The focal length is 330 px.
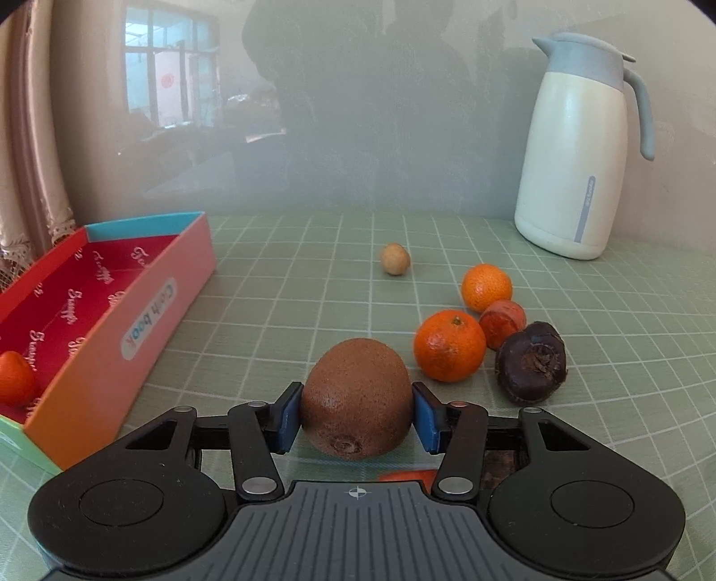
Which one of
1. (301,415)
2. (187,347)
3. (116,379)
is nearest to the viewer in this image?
(301,415)

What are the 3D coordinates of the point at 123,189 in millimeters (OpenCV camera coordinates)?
(-396, -204, 439)

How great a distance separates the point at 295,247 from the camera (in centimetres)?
33.0

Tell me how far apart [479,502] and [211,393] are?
166 millimetres

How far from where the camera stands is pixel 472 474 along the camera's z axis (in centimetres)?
6.4

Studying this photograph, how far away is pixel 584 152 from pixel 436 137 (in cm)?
19.1

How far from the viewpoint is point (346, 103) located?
366 millimetres

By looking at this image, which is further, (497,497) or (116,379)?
(116,379)

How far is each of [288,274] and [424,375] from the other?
0.156 m

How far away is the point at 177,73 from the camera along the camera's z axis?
33.7cm

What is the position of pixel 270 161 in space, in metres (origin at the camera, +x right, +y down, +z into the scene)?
(-0.118, -0.203, 0.416)

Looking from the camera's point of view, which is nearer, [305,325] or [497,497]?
[497,497]

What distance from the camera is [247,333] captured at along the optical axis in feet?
0.739

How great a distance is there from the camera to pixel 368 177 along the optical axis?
1.384 feet

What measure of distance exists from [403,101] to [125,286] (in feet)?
1.257

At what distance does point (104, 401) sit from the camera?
13.8 centimetres

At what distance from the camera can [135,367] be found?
170 millimetres

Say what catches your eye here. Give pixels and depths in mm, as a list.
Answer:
- small tan nut (395,258): 277 mm
- kiwi (357,398): 116 mm
- dark fruit (531,368): 168 mm
- open box (148,322): 185 mm
- small red fruit (502,323): 198 mm
- white jug (577,148): 261 mm
